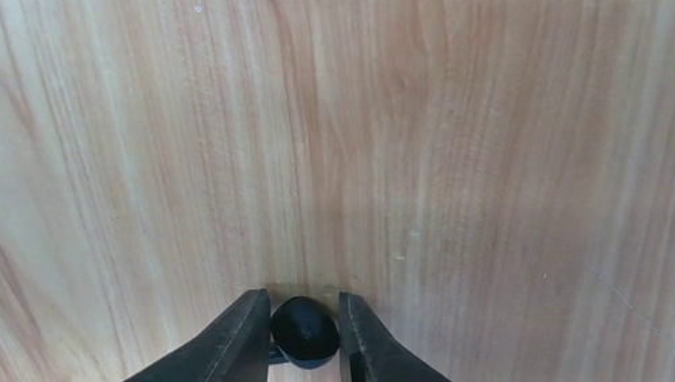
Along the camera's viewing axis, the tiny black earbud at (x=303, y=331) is 5.7 inches out.
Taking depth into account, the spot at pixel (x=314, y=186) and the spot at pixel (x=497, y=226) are 1.7 inches apart.
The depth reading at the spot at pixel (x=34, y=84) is 5.2 inches.
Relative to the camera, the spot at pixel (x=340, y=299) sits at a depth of 5.7 inches.
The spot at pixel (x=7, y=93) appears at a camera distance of 5.2 inches.
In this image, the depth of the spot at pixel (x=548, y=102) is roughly 4.7 inches.
